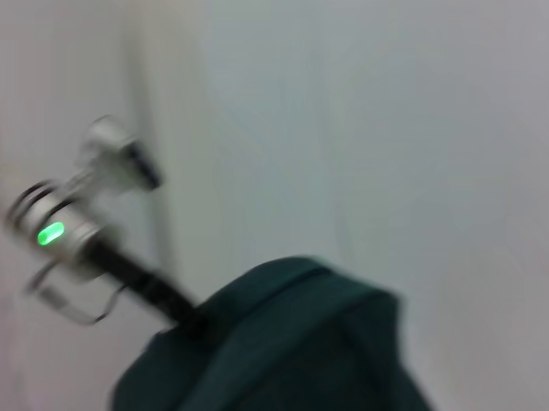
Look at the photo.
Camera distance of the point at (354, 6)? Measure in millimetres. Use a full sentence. In this image, the depth of the point at (354, 6) is roughly 680 millimetres.
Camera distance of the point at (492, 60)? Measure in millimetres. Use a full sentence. In this image, the depth of the point at (492, 60) is roughly 525 millimetres.
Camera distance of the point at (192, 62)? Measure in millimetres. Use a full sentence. In this image, the depth of the point at (192, 62) is roughly 1140 millimetres.
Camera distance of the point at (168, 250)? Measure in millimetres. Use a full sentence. In this image, the depth of the point at (168, 250) is roughly 1502 millimetres.
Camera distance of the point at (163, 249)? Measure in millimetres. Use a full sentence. In this image, the depth of the point at (163, 249) is roughly 1500 millimetres.
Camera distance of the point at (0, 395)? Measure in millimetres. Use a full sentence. In this image, the depth of the point at (0, 395) is roughly 1389 millimetres.
